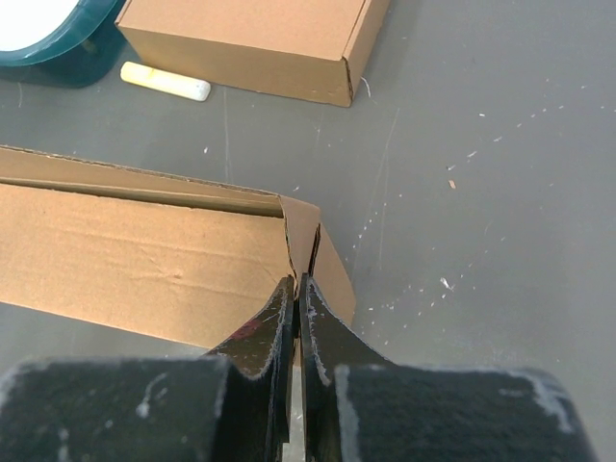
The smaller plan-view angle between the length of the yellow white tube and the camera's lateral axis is 22°.
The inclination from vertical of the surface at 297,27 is 90°.
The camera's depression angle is 69°.
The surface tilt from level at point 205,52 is 84°.
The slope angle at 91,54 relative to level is 70°.
